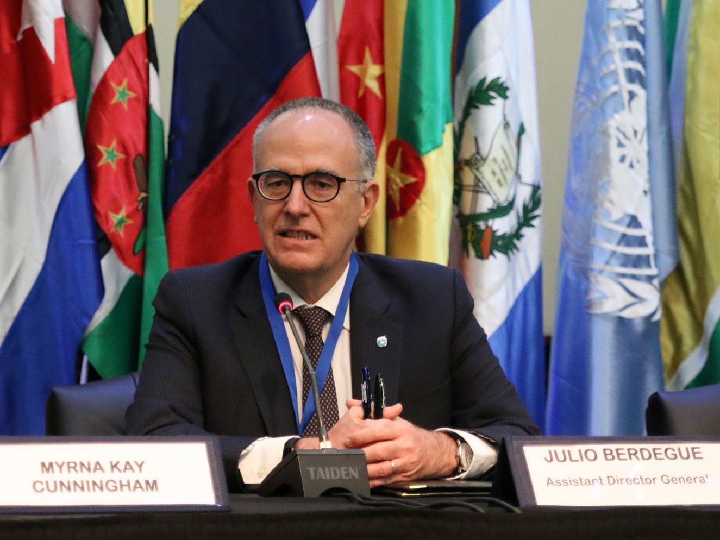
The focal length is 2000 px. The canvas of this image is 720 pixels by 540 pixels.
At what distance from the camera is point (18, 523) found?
2377 mm

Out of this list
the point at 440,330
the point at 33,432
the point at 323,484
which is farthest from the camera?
the point at 33,432

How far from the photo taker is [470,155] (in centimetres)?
731

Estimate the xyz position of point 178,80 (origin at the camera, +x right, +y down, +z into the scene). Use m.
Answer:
(-0.64, -0.67, 7.07)

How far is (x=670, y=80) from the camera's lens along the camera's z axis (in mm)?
7709

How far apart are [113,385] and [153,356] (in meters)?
0.38

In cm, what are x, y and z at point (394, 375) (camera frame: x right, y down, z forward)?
(8, 26, 488)

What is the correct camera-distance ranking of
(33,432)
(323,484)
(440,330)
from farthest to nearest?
(33,432)
(440,330)
(323,484)

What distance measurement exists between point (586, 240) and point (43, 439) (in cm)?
476

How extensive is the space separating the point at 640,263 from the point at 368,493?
4112 mm

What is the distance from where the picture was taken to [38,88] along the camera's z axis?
6.73 metres

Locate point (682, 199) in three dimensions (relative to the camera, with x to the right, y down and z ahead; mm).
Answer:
(1203, -263, 7455)

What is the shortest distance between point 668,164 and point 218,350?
298 cm

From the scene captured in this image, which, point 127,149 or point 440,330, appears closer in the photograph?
point 440,330

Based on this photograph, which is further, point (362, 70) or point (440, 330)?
point (362, 70)

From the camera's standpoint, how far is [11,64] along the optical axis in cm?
674

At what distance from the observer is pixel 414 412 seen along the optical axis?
4.98m

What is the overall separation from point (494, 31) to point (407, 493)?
4085 millimetres

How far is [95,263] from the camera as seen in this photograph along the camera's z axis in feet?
22.4

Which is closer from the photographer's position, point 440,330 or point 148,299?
point 440,330

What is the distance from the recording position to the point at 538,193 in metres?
7.40

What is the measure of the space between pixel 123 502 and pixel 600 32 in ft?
16.2

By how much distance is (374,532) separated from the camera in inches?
101
